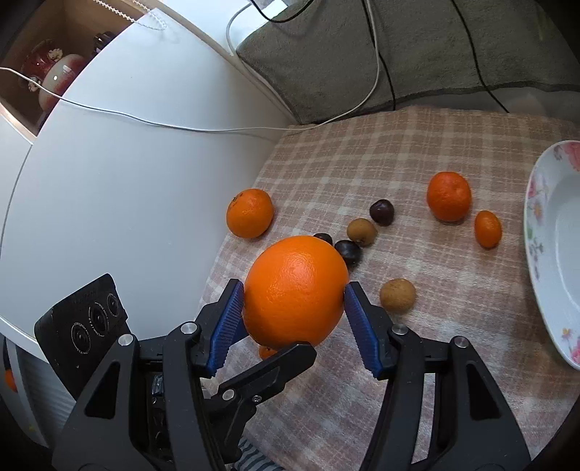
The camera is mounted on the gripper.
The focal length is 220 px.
[request] Can you tell how far the small dark fruits is from the camera?
[reply] 0.195 m
[request] Let's figure out how wide one of the small dark fruits is.
[reply] 0.024 m
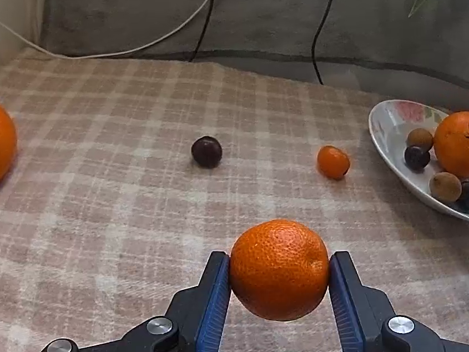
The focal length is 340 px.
[request] Can you tell how far the brown longan is from the camera?
[reply] 0.327 m
[request] Let's figure out how wide the small tangerine at pixel (278, 277) is.
[reply] 0.033 m
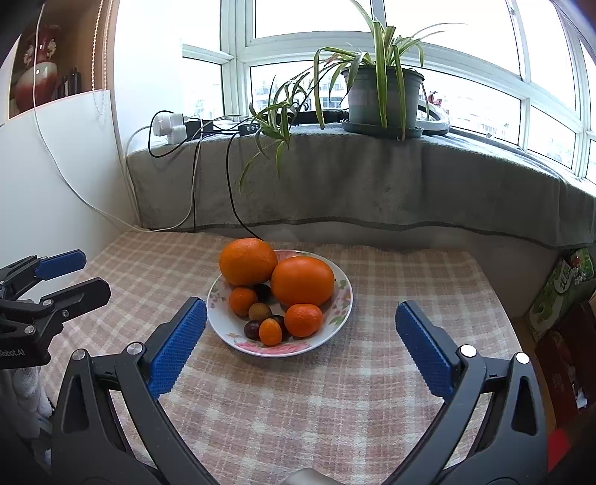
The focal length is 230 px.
[request] Can you tell how far the fruit plate is from the camera?
[reply] 0.262 m
[request] Let's figure out how wide the smaller mandarins is.
[reply] 0.041 m
